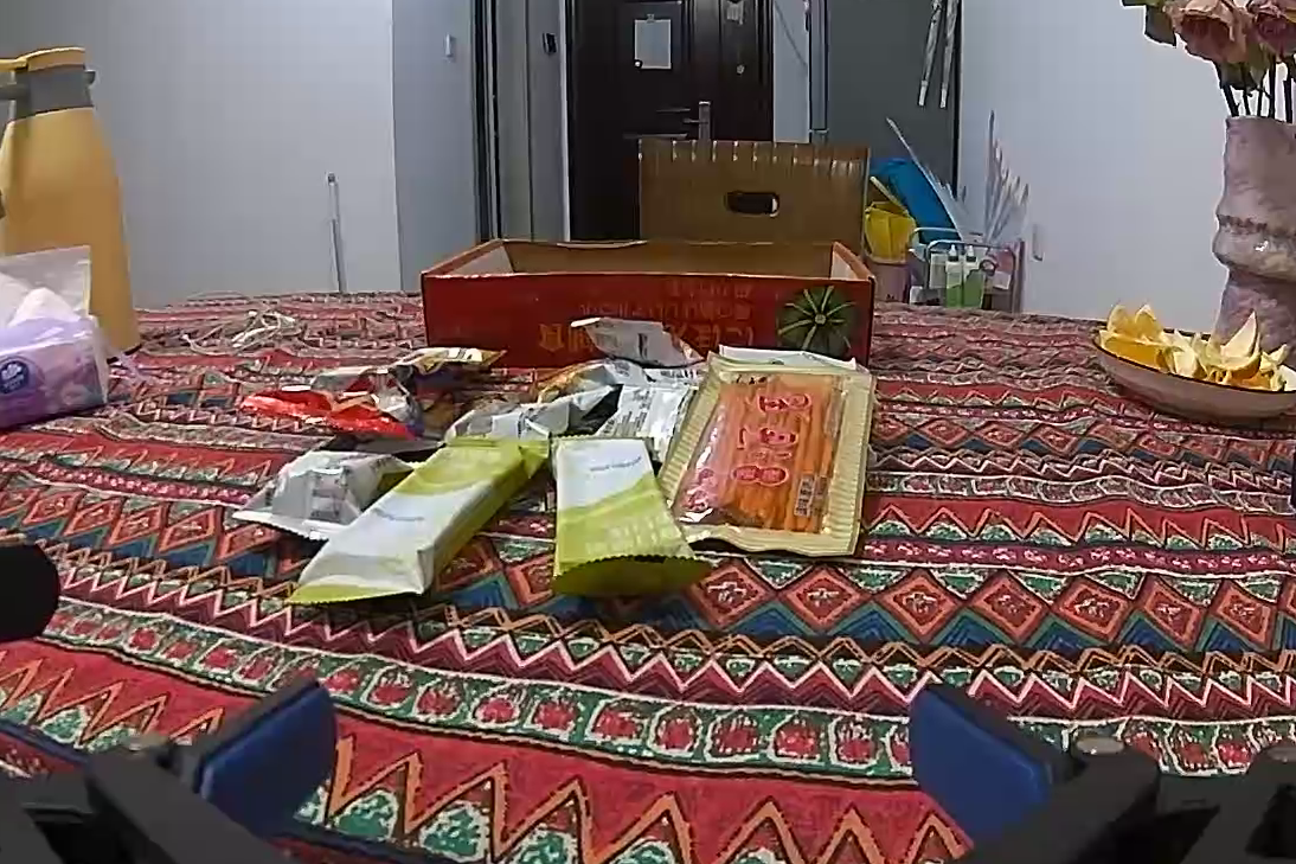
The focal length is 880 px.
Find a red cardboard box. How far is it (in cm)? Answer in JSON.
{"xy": [514, 298], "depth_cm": 62.5}
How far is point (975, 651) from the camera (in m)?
0.28
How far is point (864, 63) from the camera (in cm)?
292.5
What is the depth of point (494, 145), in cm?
402.2
